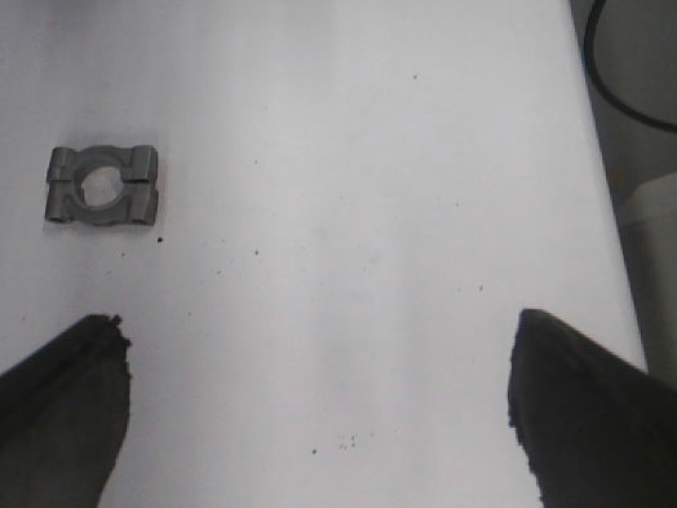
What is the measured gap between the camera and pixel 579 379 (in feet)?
0.306

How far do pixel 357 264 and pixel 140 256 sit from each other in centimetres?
10.6

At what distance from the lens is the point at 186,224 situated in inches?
12.18

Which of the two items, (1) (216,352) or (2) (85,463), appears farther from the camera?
(1) (216,352)

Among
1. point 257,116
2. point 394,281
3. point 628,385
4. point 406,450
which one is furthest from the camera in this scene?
point 257,116

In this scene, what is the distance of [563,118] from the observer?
313 millimetres

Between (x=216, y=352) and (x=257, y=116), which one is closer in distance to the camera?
(x=216, y=352)

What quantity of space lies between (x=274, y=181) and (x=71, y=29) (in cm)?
15.3

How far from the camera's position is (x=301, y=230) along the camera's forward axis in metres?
0.305

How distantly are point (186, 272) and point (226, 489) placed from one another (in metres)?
0.098

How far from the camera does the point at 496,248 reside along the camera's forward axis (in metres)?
0.297

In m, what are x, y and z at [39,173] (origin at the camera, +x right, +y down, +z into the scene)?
(-0.155, -0.041, 0.321)

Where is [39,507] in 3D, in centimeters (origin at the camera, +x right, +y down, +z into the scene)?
(-3.9, 3.3, 8.4)

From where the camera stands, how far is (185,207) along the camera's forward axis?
0.312 metres

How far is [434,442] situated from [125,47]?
0.846 feet

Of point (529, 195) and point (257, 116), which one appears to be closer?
point (529, 195)

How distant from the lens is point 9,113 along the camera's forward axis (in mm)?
332

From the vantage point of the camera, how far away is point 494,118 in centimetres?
31.6

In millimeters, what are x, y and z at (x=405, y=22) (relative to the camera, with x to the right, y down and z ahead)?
(36, -124, 335)

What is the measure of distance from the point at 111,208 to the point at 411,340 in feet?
0.511

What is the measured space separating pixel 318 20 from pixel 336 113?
59mm

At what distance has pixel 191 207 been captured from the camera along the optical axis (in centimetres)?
31.2

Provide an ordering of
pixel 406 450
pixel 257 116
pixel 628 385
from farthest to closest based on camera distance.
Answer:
pixel 257 116, pixel 406 450, pixel 628 385
